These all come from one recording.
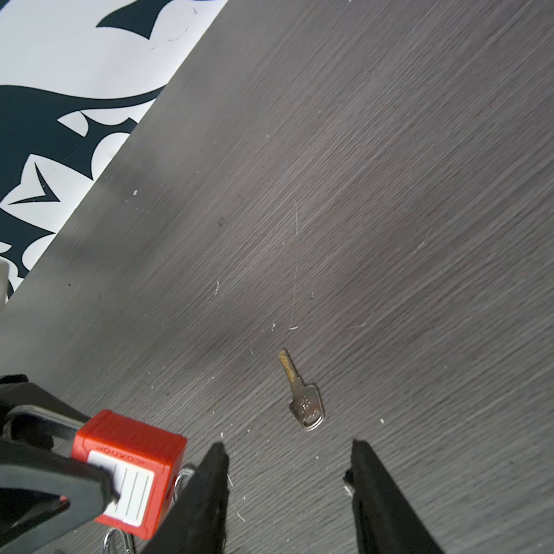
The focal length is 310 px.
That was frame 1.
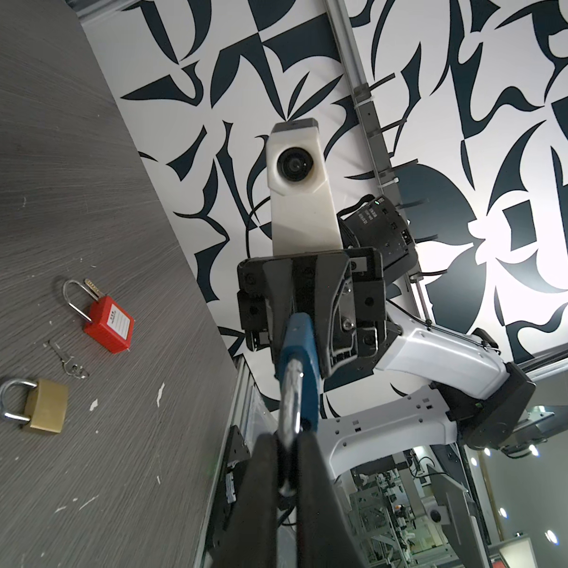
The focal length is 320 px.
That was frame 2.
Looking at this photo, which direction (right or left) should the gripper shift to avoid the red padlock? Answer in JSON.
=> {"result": "right"}
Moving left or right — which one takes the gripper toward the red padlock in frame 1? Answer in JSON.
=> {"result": "left"}
